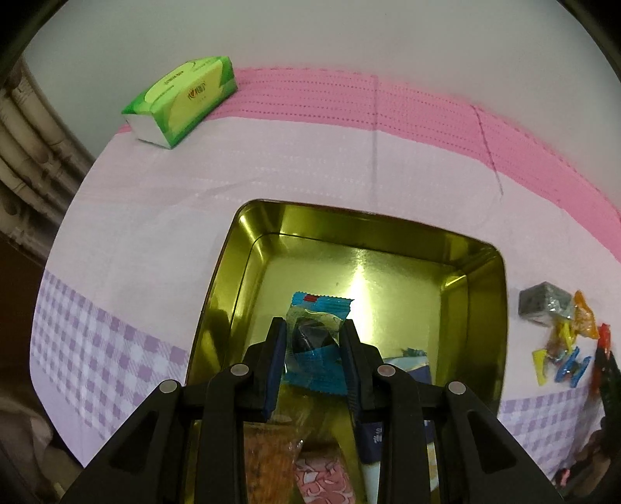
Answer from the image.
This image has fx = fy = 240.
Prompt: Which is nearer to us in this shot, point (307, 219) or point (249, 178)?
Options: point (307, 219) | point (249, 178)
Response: point (307, 219)

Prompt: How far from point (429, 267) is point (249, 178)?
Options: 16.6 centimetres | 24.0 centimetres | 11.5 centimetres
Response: 16.6 centimetres

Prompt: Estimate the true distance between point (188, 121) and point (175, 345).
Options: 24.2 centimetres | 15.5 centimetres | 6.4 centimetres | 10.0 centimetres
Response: 24.2 centimetres

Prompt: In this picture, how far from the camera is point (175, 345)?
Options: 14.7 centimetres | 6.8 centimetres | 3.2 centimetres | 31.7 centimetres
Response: 14.7 centimetres

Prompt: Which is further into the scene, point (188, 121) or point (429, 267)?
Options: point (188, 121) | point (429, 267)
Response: point (188, 121)

